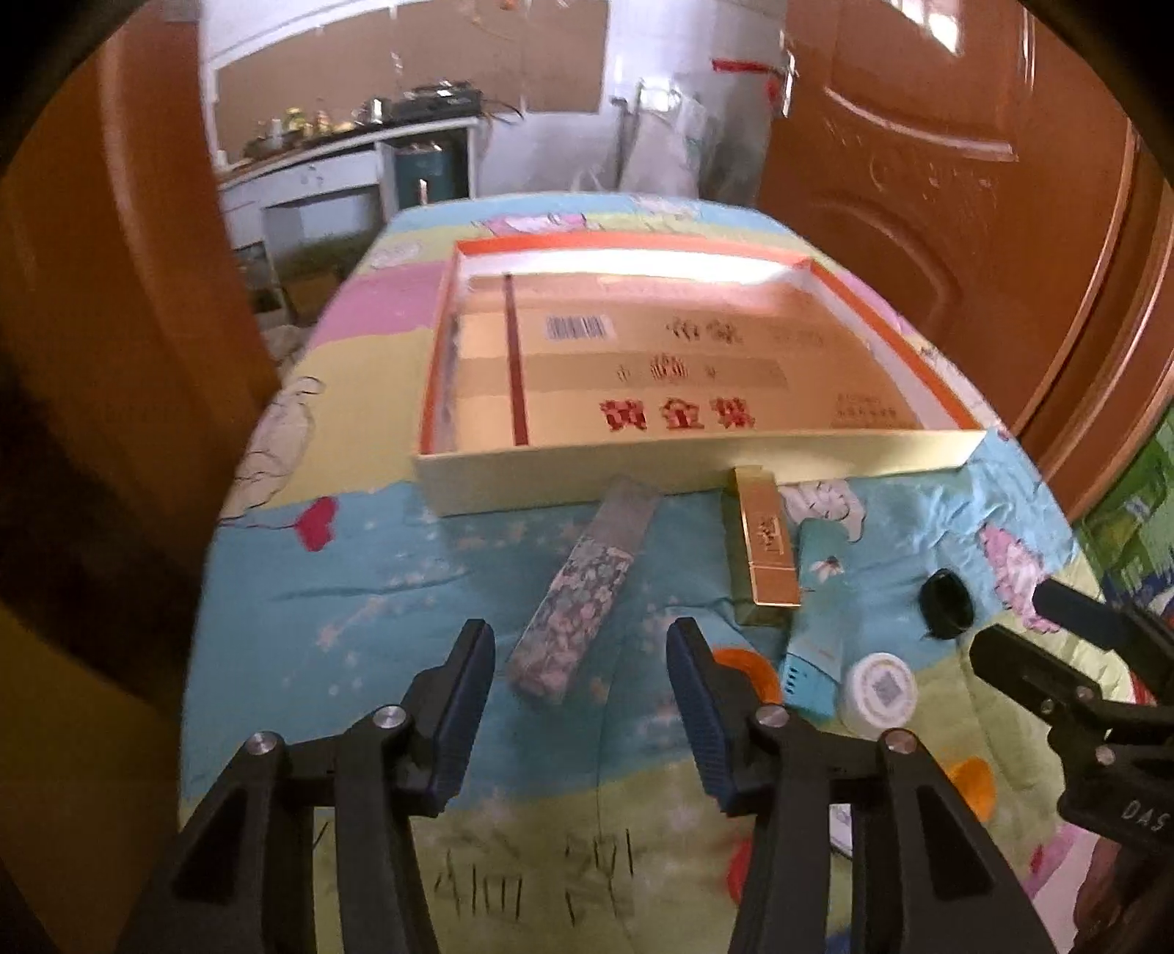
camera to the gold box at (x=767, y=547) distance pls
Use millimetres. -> approx. 149 mm
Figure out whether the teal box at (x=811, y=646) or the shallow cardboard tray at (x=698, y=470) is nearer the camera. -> the teal box
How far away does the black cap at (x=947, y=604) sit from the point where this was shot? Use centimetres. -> approx. 14.2 cm
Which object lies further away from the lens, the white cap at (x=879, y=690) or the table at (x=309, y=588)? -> the table
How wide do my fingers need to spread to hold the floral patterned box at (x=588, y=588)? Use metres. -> approx. 0.020 m
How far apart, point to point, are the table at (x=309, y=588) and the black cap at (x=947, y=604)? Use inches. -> approx. 10.1 in
